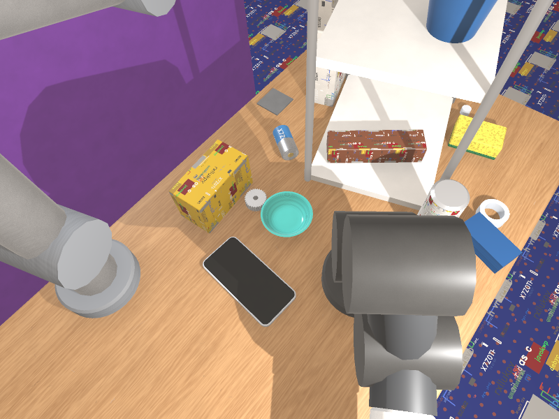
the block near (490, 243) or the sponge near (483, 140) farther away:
sponge
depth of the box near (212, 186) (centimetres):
64
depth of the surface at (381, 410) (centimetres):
42
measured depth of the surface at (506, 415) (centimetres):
129
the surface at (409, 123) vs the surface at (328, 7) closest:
surface at (328, 7)
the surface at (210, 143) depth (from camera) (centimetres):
79
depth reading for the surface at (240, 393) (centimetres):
57
